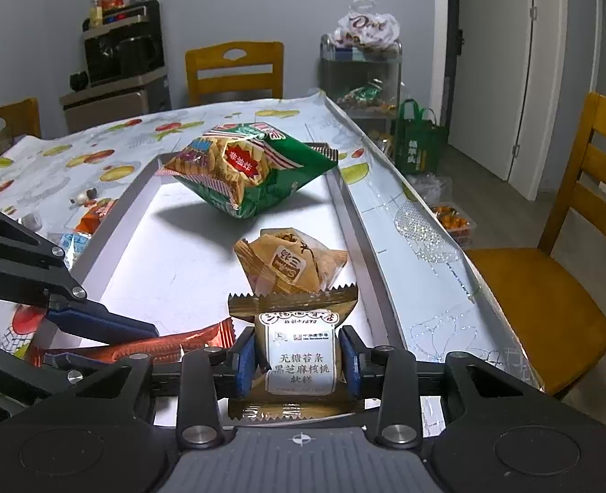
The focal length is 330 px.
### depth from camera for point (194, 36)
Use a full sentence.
Looking through the camera, point (194, 36) is about 1269 millimeters away.

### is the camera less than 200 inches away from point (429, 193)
yes

